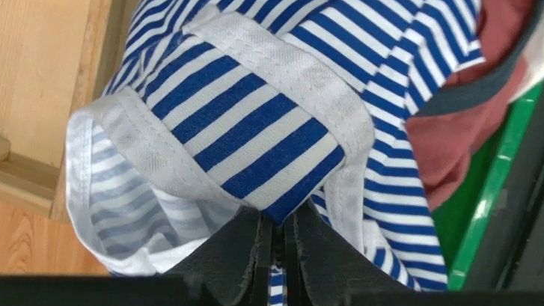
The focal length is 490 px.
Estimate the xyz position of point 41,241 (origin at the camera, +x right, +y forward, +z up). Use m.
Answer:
(-0.219, 0.468, -0.083)

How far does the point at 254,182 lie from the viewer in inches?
4.92

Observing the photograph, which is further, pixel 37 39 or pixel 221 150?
pixel 37 39

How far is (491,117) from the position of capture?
306 millimetres

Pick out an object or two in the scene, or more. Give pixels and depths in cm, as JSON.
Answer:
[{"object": "striped cloth", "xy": [292, 91], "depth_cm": 12.8}]

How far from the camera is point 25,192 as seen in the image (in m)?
0.400

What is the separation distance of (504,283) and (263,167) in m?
0.344

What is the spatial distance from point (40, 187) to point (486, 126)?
1.157 ft

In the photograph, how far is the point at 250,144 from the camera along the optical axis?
0.416ft

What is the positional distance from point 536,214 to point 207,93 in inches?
13.36

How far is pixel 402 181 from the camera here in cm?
19.4

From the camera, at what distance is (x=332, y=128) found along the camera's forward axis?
126mm

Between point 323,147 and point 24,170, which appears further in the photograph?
point 24,170

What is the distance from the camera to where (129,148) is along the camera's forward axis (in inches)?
5.27

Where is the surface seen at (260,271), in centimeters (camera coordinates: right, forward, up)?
(-0.2, 8.0, -1.9)

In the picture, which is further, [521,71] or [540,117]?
[540,117]

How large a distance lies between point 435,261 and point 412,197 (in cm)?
2.7

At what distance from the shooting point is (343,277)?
78 millimetres
